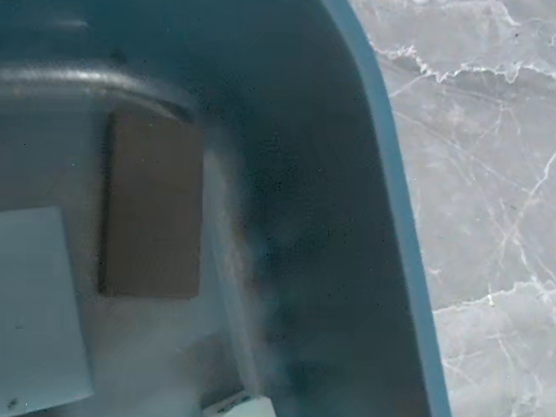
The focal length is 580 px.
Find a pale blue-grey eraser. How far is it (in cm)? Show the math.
Position in the image: (10, 253)
Edge pixels: (2, 213), (40, 409)
Span in pixels = √((40 - 2)² + (409 - 213)²) = 200 px
Real span ≈ 4.4 cm
Depth = focal length · real span / span in pixels = 580 · 4.4 / 200 = 12.8 cm
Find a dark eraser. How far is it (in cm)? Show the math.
Position in the image: (152, 188)
Edge pixels: (148, 297), (159, 115)
Span in pixels = √((159 - 148)² + (297 - 115)²) = 182 px
Real span ≈ 4.5 cm
Depth = focal length · real span / span in pixels = 580 · 4.5 / 182 = 14.3 cm
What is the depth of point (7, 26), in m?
0.13
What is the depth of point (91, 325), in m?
0.15
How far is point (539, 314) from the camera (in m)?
0.23
